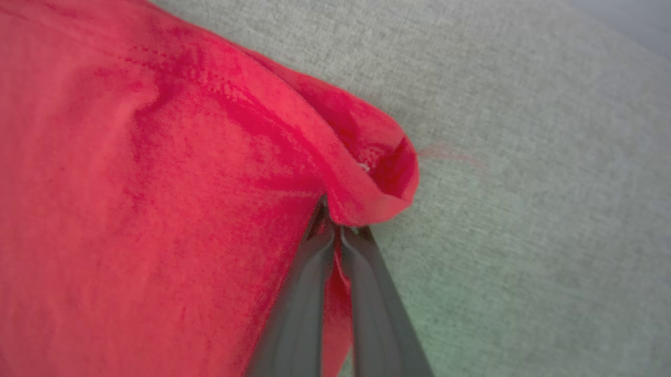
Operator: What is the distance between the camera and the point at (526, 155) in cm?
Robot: 8.2
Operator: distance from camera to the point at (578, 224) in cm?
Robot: 8.4
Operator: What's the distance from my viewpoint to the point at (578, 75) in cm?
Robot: 8.1
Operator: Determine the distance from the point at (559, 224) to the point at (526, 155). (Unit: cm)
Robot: 2.6
